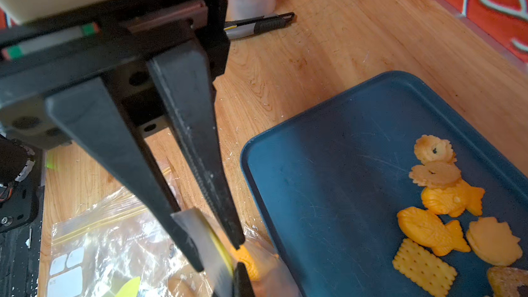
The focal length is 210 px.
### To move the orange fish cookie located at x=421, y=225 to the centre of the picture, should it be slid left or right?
Left

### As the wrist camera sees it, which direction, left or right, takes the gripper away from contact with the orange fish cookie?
Left

